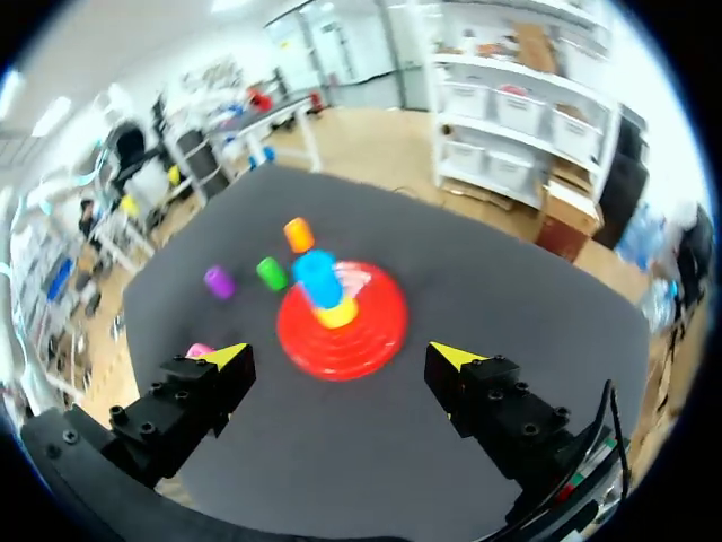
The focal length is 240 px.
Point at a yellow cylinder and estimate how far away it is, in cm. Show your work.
Position in the image: (342, 315)
Opposite edges: (320, 321), (356, 305)
Size in the image = √((356 − 320)² + (321 − 305)²) = 39 px
Physical size ≈ 4.9 cm
Distance from the camera = focal length × physical size ÷ size in the image = 240 × 4.9 ÷ 39 = 30.2 cm
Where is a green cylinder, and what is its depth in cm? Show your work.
Position in the image: (272, 273)
Opposite edges: (261, 261), (283, 287)
Size in the image = √((283 − 261)² + (287 − 261)²) = 34 px
Physical size ≈ 5.5 cm
Distance from the camera = focal length × physical size ÷ size in the image = 240 × 5.5 ÷ 34 = 38.8 cm
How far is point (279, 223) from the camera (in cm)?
50.5
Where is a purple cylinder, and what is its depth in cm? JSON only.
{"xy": [219, 281], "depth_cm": 36.8}
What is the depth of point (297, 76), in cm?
333.9
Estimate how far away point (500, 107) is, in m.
0.997
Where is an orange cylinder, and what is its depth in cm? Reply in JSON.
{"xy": [299, 236], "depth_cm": 41.3}
